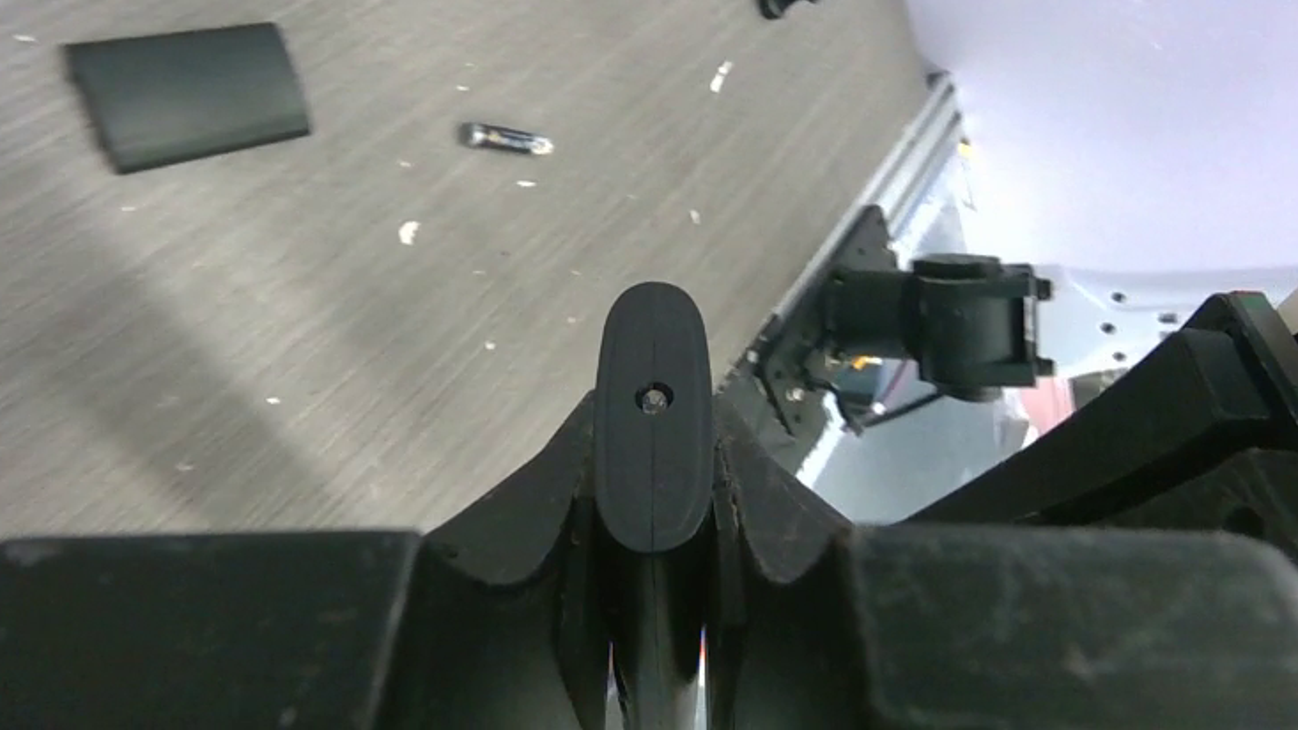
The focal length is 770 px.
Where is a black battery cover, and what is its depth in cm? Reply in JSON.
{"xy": [186, 93], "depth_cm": 24.3}
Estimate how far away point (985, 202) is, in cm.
78.5
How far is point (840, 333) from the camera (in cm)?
54.0
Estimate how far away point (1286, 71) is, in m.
0.57
